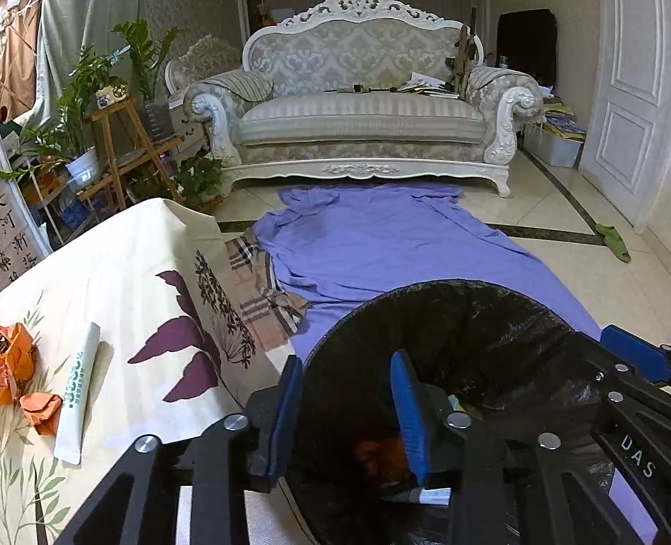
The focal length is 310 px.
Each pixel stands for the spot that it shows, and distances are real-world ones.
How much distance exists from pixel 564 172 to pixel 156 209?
8.467ft

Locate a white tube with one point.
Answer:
(76, 384)

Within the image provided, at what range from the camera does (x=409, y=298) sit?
27.8 centimetres

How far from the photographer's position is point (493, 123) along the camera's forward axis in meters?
1.26

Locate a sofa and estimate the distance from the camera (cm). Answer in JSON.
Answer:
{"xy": [357, 116], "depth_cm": 131.9}

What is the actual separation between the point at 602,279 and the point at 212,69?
379.3 centimetres

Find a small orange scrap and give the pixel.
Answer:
(41, 408)

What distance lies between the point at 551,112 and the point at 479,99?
1257 mm

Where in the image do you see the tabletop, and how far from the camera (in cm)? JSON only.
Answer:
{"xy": [142, 270], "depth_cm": 22.1}

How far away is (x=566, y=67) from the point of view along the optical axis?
169.1 centimetres

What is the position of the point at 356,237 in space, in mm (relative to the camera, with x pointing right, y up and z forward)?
(87, 144, 1257)

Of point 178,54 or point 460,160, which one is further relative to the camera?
point 178,54

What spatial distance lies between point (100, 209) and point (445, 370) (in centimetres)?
170.5

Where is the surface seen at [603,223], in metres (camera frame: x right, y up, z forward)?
(1.592, 0.318, 1.300)

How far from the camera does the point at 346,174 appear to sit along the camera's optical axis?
1541 mm

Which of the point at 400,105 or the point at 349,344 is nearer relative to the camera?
the point at 349,344

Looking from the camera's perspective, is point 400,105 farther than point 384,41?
No

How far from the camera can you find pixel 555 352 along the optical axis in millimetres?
229

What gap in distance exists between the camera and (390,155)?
1453mm

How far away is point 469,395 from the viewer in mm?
324

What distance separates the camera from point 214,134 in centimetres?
145.3
